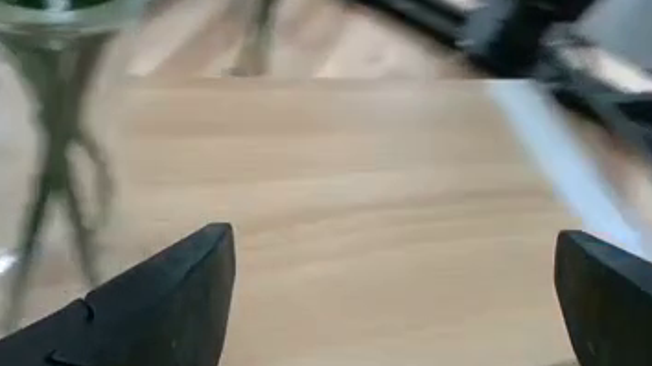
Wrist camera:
(1) What's the along-axis gap between the gripper tips and the board at x=347, y=225, in inches? No need to be exact. Tell me briefly.
Solution: About 7 in along the axis.
